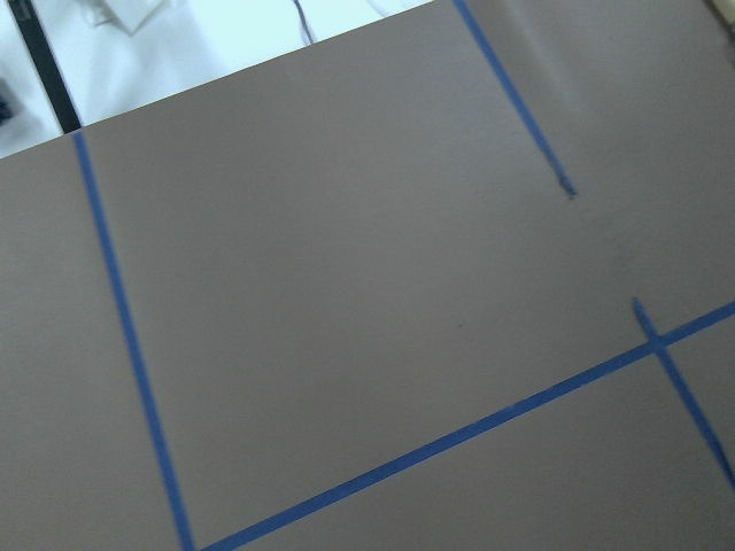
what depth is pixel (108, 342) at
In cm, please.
Looks like 43.8 cm.

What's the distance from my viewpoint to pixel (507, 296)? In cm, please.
I'd say 45.1 cm.

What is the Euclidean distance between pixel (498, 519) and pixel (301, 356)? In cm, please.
Looks like 19.6 cm.

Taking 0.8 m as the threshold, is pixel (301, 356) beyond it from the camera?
No.

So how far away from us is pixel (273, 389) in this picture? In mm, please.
428 mm or so.

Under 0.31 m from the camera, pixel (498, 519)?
No.

